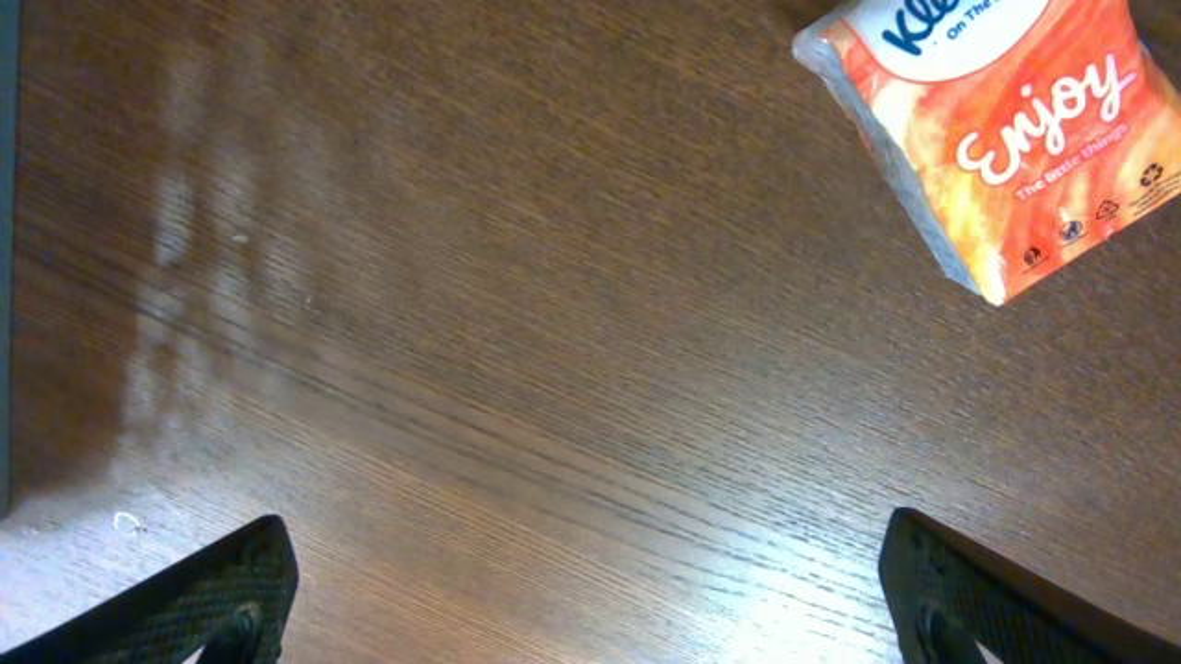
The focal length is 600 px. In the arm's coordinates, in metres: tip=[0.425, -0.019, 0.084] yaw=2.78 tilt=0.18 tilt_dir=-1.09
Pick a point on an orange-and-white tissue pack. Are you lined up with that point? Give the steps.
Orange-and-white tissue pack: at (1006, 94)
Going straight down, the gripper lands at: (631, 346)
Offset right in the picture ≈ 0.074 m
Offset up in the picture ≈ 0.069 m
Picture right, in the arm's axes = (cos(yaw), sin(yaw)) = (cos(2.78), sin(2.78)) = (-0.935, 0.354)
Picture up, in the arm's axes = (-sin(yaw), cos(yaw)) = (-0.354, -0.935)
Move = offset right × picture right + offset up × picture up = 0.074 × (-0.935, 0.354) + 0.069 × (-0.354, -0.935) = (-0.094, -0.038) m
Goal = tip + move = (0.425, -0.019) + (-0.094, -0.038) = (0.331, -0.057) m
Distance to move = √((-0.094)² + (-0.038)²) = 0.101 m
Lined up (within 0.02 m)? 0.101 ≥ 0.02, so no
